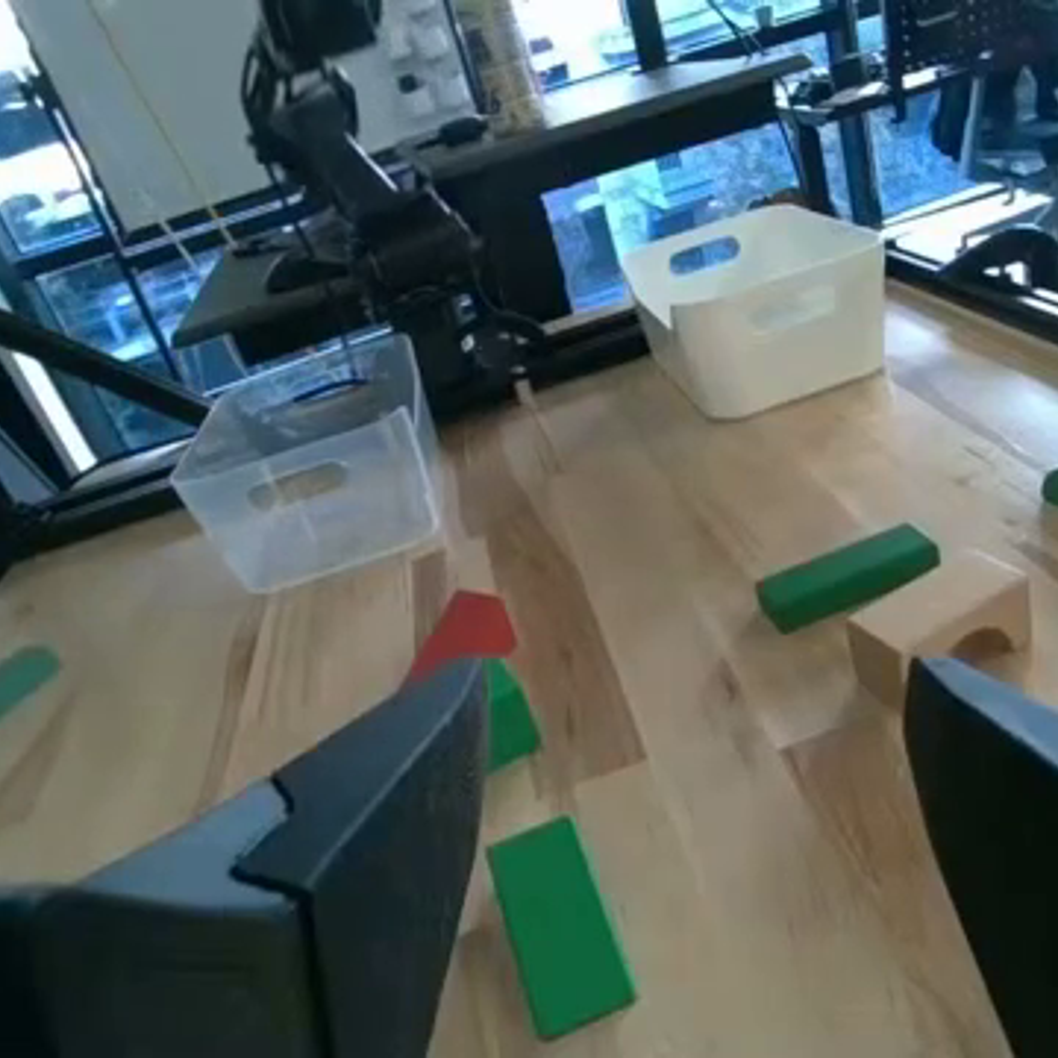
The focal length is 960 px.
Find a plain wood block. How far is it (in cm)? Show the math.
Location: (968, 601)
Edges: (852, 666), (1028, 583)
Span in the image = sqrt((1028 - 852)^2 + (666 - 583)^2) = 195 px
Physical span ≈ 6.9 cm
Depth = focal length * physical span / span in the image = 960 * 6.9 / 195 = 34.0 cm
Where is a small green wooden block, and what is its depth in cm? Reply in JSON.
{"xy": [22, 674], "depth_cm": 53.8}
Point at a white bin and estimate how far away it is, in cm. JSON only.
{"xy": [759, 289], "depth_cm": 56.4}
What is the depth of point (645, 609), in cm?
44.5
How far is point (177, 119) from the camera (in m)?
2.949
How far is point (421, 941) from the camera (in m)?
0.081
